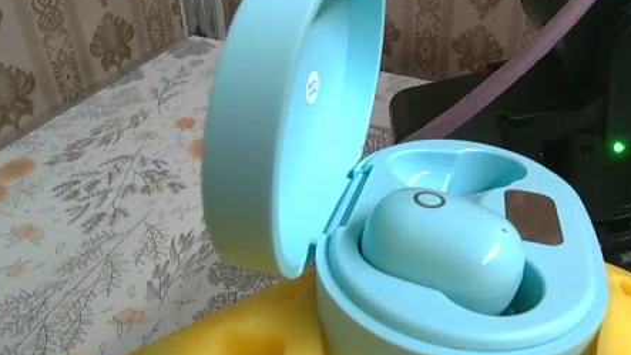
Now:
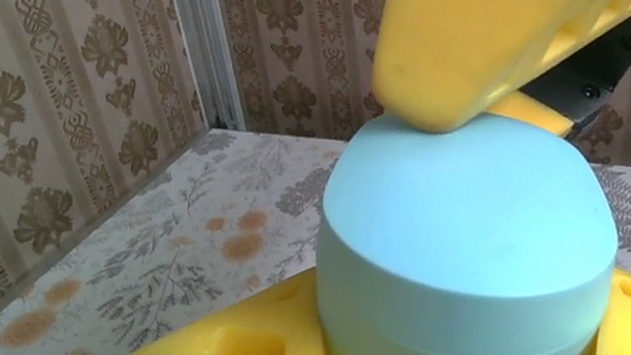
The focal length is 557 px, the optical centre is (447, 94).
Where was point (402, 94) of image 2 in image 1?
moved
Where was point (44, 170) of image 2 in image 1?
[8, 45]
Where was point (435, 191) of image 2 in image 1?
moved
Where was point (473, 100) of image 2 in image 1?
moved
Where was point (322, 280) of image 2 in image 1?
on the gripper
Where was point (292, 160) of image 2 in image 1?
hidden
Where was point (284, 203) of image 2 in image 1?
hidden
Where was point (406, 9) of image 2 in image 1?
moved
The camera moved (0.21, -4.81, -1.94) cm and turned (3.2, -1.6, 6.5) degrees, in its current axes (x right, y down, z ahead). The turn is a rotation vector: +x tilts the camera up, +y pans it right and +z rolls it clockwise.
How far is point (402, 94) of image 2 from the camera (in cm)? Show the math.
Match in image 1: it moved, so can't triangulate
Depth ≈ 8.8 cm
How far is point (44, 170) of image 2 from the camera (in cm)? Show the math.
Match in image 1: (8, 45)
Lens distortion: too large to triangulate
Depth ≈ 56.7 cm
